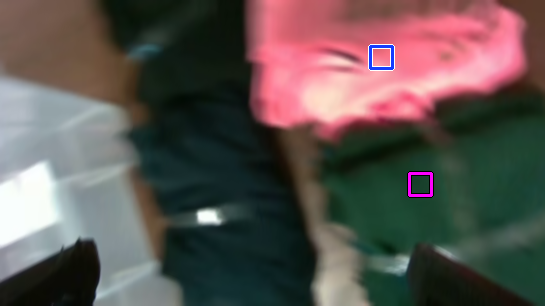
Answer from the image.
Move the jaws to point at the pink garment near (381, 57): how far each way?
Right: 0.082 meters, up: 0.043 meters.
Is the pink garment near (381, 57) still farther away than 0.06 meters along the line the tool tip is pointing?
Yes.
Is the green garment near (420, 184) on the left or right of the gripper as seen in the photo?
Right.
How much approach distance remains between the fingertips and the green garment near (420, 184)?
0.098 meters.
